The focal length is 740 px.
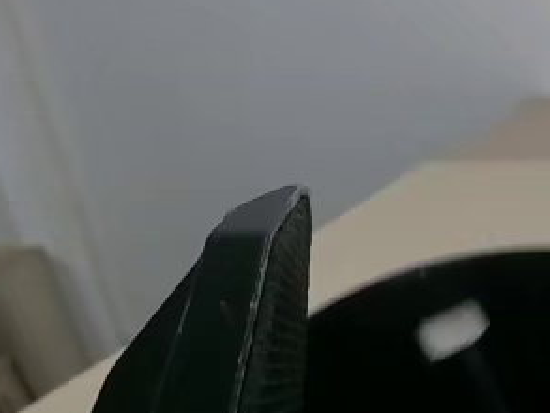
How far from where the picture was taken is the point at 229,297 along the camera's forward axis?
7.3 centimetres

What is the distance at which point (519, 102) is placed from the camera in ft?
2.475

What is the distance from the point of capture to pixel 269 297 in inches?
2.95

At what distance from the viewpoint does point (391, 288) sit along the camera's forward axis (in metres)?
0.198

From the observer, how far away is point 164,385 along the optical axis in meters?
0.067

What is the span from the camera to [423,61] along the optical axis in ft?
2.606

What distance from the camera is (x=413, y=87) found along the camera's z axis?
2.668 ft

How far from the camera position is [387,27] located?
0.803 m

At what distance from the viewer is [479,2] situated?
2.428 ft

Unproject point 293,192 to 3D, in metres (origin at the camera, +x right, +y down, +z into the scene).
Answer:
(0.003, -0.002, 0.095)

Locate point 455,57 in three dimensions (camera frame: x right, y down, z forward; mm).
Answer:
(193, -161, 774)
